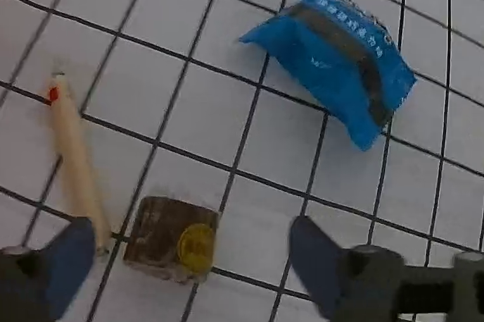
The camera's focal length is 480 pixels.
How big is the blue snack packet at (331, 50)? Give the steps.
True size ≈ 7.4 cm
Edge pixels: (285, 9), (396, 109)
Apparent size = √((396 - 285)² + (109 - 9)²) = 149 px
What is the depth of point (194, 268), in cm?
17.7
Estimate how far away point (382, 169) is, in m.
0.231
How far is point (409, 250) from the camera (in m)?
0.217
